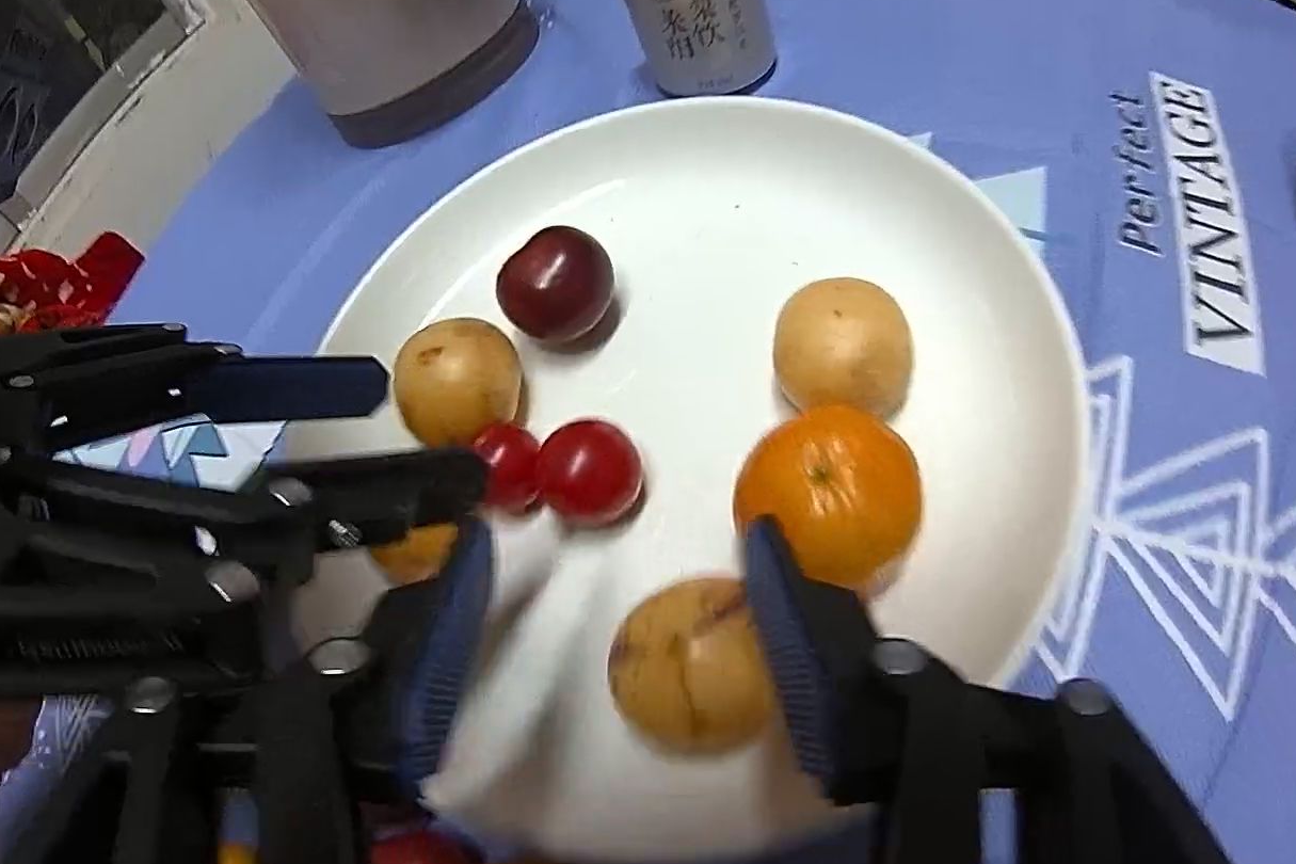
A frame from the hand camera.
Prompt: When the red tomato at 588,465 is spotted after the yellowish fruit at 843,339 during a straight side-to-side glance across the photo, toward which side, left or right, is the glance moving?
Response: left

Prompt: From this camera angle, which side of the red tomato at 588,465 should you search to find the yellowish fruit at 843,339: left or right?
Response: right

